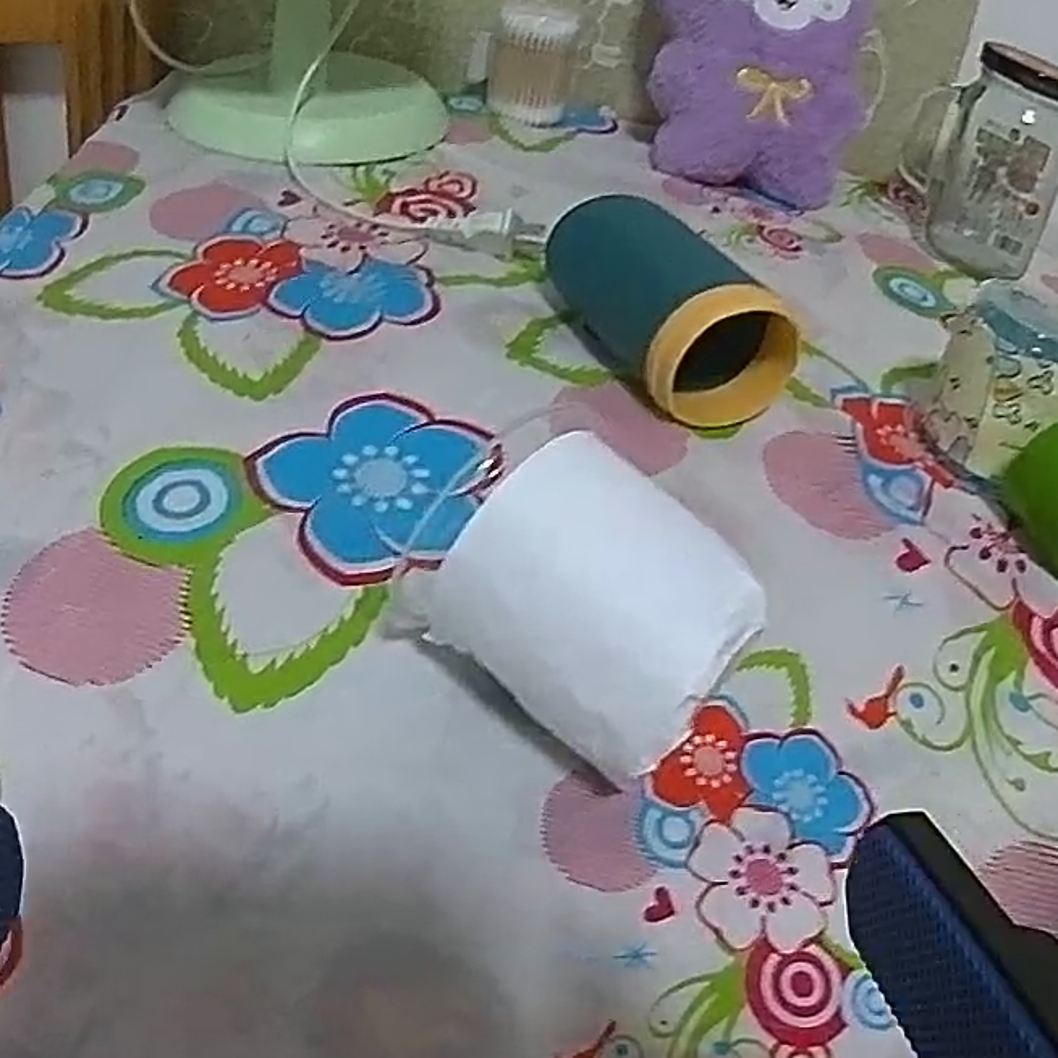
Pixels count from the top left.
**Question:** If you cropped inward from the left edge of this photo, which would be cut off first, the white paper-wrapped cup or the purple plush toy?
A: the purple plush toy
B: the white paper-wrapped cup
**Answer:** B

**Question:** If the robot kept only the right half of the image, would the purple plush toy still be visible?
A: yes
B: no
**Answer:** A

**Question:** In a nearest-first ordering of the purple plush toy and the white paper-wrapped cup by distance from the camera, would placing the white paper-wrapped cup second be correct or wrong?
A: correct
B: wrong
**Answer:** B

